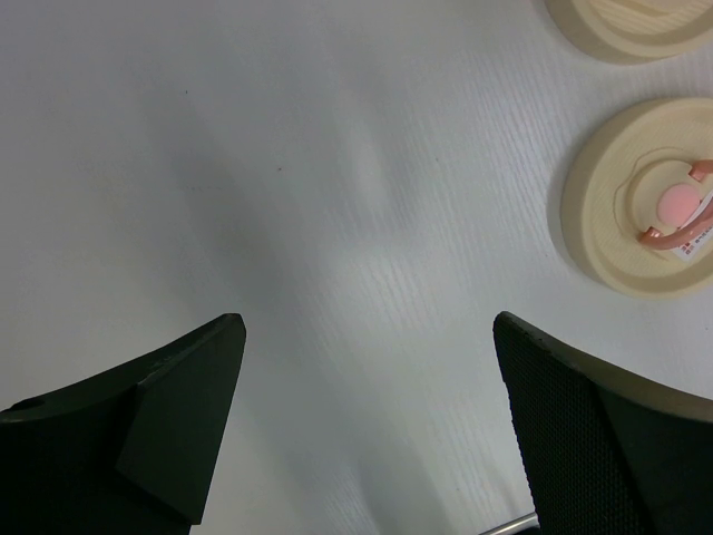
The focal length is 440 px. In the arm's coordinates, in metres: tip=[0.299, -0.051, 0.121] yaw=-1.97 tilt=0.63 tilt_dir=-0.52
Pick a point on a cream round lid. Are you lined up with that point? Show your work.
Cream round lid: at (637, 206)
Where the gripper would land if lowered straight down: (351, 257)
Error right in the picture ≈ 0.161 m
Error up in the picture ≈ 0.028 m
Picture right, in the arm's axes = (cos(yaw), sin(yaw)) = (cos(-1.97), sin(-1.97)) = (-0.389, -0.921)
Picture up, in the arm's axes = (-sin(yaw), cos(yaw)) = (0.921, -0.389)
Move = error right × picture right + error up × picture up = 0.161 × (-0.389, -0.921) + 0.028 × (0.921, -0.389) = (-0.037, -0.159) m
Goal = tip + move = (0.299, -0.051) + (-0.037, -0.159) = (0.262, -0.210) m
Length of the move = √((-0.037)² + (-0.159)²) = 0.163 m
Lined up (within 0.02 m)? 0.163 ≥ 0.02, so no
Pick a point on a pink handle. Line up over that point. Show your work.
Pink handle: at (652, 239)
Where the gripper would land if lowered straight down: (351, 257)
Error right in the picture ≈ 0.170 m
Error up in the picture ≈ 0.010 m
Picture right, in the arm's axes = (cos(yaw), sin(yaw)) = (cos(-1.97), sin(-1.97)) = (-0.389, -0.921)
Picture up, in the arm's axes = (-sin(yaw), cos(yaw)) = (0.921, -0.389)
Move = error right × picture right + error up × picture up = 0.170 × (-0.389, -0.921) + 0.010 × (0.921, -0.389) = (-0.057, -0.160) m
Goal = tip + move = (0.299, -0.051) + (-0.057, -0.160) = (0.242, -0.211) m
Length of the move = √((-0.057)² + (-0.160)²) = 0.170 m
Lined up before the move (within 0.02 m)? 0.170 ≥ 0.02, so no
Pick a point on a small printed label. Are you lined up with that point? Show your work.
Small printed label: at (689, 250)
Where the gripper would land if lowered straight down: (351, 257)
Error right in the picture ≈ 0.197 m
Error up in the picture ≈ 0.002 m
Picture right, in the arm's axes = (cos(yaw), sin(yaw)) = (cos(-1.97), sin(-1.97)) = (-0.389, -0.921)
Picture up, in the arm's axes = (-sin(yaw), cos(yaw)) = (0.921, -0.389)
Move = error right × picture right + error up × picture up = 0.197 × (-0.389, -0.921) + 0.002 × (0.921, -0.389) = (-0.075, -0.182) m
Goal = tip + move = (0.299, -0.051) + (-0.075, -0.182) = (0.224, -0.233) m
Length of the move = √((-0.075)² + (-0.182)²) = 0.197 m
Lined up (within 0.02 m)? 0.197 ≥ 0.02, so no
